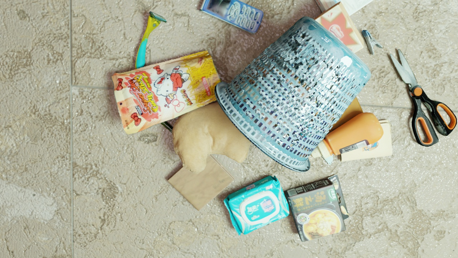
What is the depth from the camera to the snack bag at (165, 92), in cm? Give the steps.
Edge pixels: (117, 105), (219, 79)
True size across the line of sight: about 21.1 cm
Size in the image = sqrt((219 - 117)^2 + (105 - 79)^2) = 105 px
Focal length: about 330 px
Distance from the camera = focal length * true size / size in the image = 330 * 21.1 / 105 = 66.3 cm
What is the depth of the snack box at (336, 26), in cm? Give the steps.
Edge pixels: (329, 7), (355, 52)
True size across the line of sight: about 10.2 cm
Size in the image = sqrt((355 - 329)^2 + (52 - 7)^2) = 52 px
Distance from the camera = focal length * true size / size in the image = 330 * 10.2 / 52 = 64.7 cm
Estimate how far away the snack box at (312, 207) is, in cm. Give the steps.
Edge pixels: (310, 182), (327, 235)
True size across the line of sight: about 12.5 cm
Size in the image = sqrt((327 - 310)^2 + (235 - 182)^2) = 56 px
Distance from the camera = focal length * true size / size in the image = 330 * 12.5 / 56 = 73.7 cm
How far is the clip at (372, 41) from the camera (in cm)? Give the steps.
Edge pixels: (362, 30), (382, 47)
True size across the line of sight: about 5.7 cm
Size in the image = sqrt((382 - 362)^2 + (47 - 30)^2) = 26 px
Distance from the camera = focal length * true size / size in the image = 330 * 5.7 / 26 = 72.3 cm
